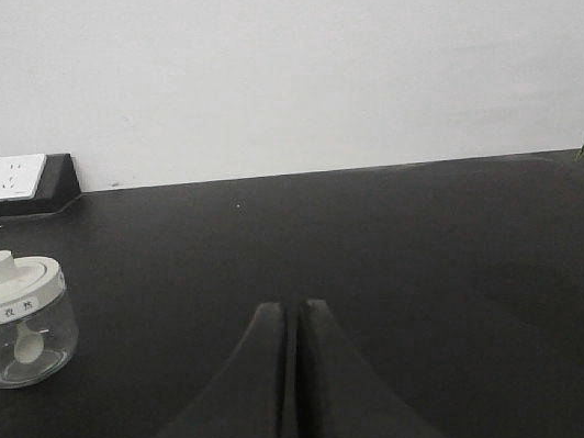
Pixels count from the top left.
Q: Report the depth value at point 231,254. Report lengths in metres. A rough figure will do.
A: 0.62 metres from the camera.
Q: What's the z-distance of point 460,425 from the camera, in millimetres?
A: Roughly 350 millimetres from the viewpoint.
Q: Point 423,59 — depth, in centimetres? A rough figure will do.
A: 81 centimetres, roughly.
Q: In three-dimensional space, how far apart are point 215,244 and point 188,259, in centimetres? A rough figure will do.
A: approx 4 centimetres
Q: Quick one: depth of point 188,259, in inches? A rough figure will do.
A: Depth: 24 inches.
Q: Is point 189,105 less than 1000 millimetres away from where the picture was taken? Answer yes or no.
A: yes
